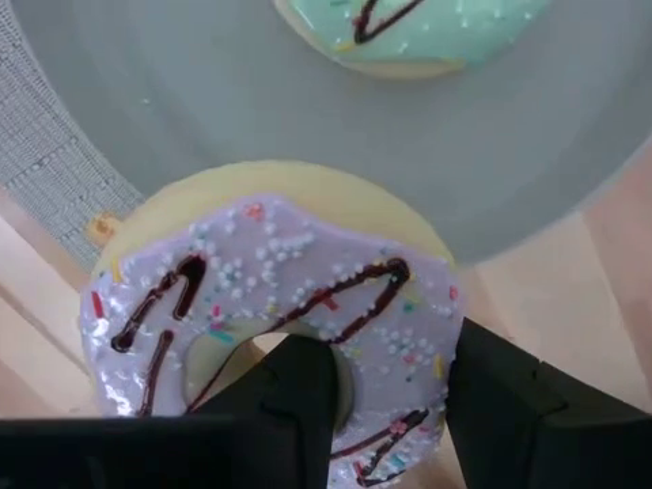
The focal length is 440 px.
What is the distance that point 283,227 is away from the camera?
7.2 centimetres

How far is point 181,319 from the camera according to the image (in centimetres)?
7.9

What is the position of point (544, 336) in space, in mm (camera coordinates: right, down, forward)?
(95, 40, 188)

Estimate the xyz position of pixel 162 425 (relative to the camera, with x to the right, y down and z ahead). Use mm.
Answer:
(-13, 14, 35)

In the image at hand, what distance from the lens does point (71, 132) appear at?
0.177m

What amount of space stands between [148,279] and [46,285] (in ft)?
0.610

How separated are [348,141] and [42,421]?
13.3 cm

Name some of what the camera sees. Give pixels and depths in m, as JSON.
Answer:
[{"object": "white-purple sprinkled donut", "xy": [270, 306], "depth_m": 0.078}]

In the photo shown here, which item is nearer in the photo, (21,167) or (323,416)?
(323,416)

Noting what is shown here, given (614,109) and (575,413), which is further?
(614,109)

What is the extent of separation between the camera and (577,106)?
0.134 meters

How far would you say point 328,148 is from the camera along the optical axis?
15.8 cm

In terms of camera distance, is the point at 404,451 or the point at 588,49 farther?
the point at 588,49

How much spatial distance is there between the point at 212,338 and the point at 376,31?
0.262ft

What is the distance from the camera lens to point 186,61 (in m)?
0.153

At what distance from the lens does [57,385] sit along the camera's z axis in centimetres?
26.8

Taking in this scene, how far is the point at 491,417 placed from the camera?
71mm

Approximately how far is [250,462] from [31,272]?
229 millimetres
